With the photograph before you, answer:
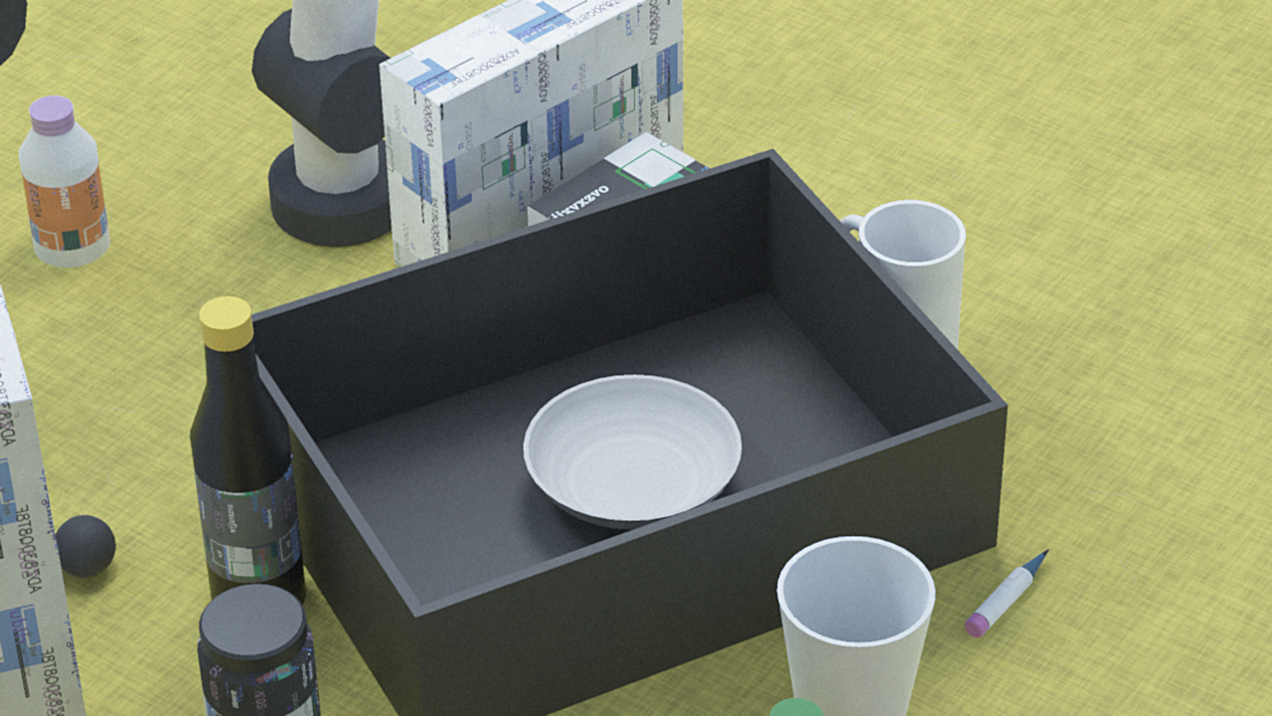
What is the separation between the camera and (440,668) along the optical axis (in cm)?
193.1

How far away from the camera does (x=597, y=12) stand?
227.0cm

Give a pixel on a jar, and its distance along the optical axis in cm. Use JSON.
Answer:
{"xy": [257, 654], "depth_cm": 186.7}

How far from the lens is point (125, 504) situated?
2148mm

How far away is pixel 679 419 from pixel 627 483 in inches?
2.42

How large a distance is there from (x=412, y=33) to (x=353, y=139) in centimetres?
27.6

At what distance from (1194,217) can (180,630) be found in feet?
2.63

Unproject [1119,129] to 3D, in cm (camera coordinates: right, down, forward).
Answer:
(35.9, -17.0, 245.0)

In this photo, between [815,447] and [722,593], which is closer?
[722,593]

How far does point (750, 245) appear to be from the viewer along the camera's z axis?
7.449 ft

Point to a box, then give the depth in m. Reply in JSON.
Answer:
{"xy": [522, 111], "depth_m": 2.250}

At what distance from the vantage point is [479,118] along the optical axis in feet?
7.30

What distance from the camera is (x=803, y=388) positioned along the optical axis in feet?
7.30

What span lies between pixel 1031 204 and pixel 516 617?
2.063 ft

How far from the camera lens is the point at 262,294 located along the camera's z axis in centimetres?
231.3

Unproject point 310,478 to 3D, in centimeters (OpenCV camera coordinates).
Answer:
(-19.9, 7.4, 201.8)

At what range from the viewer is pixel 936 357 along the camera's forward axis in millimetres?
2087

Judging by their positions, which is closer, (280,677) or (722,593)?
(280,677)
